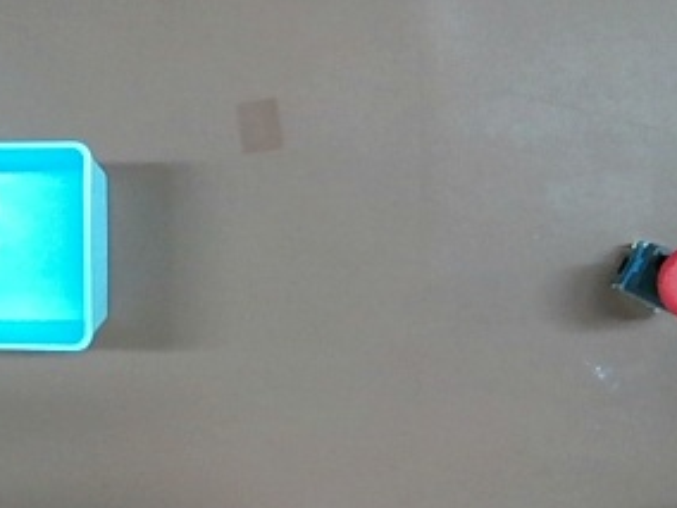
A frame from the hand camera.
**does the point at x=587, y=268 exceed 0.2 m in distance from the camera**
yep

**Tell me how far into the scene the point at x=153, y=492 sits, measured from the camera. (Unit: meters) Round it.**
0.54 m

**depth of the point at x=537, y=242
(Unit: meters) Round it.**
0.55 m

**Report the depth value at the point at x=334, y=146. (Unit: meters) Round it.**
0.55 m

**Give the depth of the point at x=284, y=435 relative to the camera. (Unit: meters) Round it.**
0.55 m

**Depth to the point at x=654, y=191, please. (Unit: meters) Round it.**
0.55 m

